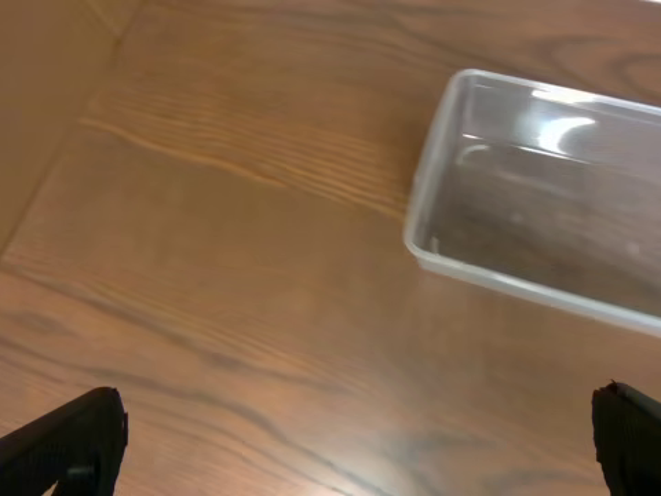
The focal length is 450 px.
The container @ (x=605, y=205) — how far ahead of the fingertips along the approach axis? Tell me briefly.

Approx. 14.4 in.

How far apart sideways are the gripper tips and the container, and in what direction? Tell me briefly.

Should be 9.3 in right.

